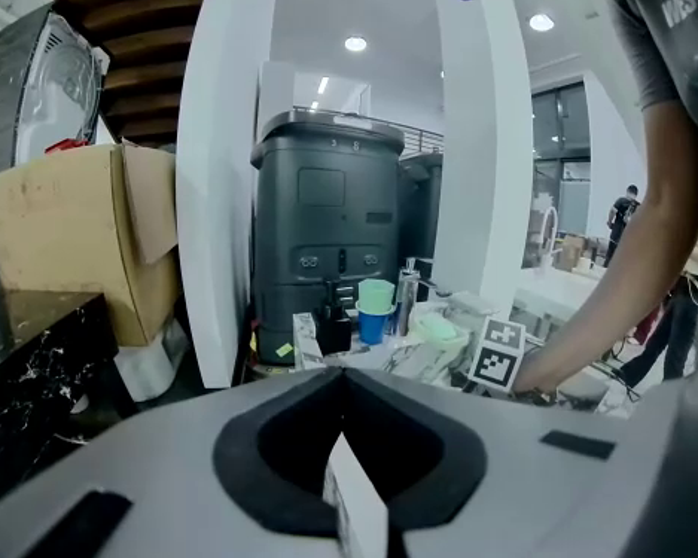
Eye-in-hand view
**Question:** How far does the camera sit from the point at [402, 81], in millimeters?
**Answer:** 3376 mm

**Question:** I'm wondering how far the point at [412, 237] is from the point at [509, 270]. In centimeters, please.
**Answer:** 54.4 cm

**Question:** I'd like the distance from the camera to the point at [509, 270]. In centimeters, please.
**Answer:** 65.9 cm

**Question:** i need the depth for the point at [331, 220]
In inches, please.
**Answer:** 29.2 in

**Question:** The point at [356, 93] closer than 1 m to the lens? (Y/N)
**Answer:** N

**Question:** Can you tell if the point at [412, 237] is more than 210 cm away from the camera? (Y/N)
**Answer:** N

